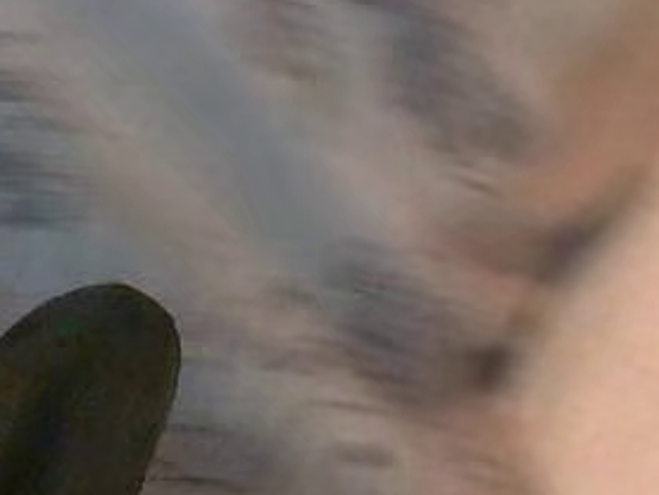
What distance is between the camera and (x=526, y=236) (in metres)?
0.48

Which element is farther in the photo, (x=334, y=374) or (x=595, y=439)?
(x=595, y=439)

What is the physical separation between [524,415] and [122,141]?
25.0 cm

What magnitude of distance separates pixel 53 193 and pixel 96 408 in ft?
0.49

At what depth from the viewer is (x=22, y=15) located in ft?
0.78

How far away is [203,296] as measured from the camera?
0.25 metres

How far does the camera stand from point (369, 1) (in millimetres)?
375

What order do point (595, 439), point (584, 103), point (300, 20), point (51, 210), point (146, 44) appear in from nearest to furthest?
point (51, 210) < point (146, 44) < point (300, 20) < point (595, 439) < point (584, 103)

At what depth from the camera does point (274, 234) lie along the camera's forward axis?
310 mm

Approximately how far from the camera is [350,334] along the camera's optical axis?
34.0 centimetres

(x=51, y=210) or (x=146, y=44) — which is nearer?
(x=51, y=210)

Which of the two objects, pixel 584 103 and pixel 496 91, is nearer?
pixel 496 91

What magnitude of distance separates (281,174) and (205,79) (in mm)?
41

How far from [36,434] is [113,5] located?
210 millimetres

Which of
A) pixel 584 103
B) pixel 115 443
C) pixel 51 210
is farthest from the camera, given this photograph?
pixel 584 103

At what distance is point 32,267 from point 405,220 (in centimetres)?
18.6

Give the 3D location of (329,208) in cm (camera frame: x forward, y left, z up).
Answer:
(33.7, -0.1, 1.3)

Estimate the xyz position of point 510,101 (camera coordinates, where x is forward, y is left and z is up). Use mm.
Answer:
(484, -90, 72)

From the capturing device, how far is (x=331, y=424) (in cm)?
26.4

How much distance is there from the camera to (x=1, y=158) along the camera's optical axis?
22.1cm

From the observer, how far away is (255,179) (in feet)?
1.00

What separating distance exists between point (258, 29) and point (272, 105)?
0.080 feet

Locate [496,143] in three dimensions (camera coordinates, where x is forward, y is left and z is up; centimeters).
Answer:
(46.5, -8.0, 4.9)
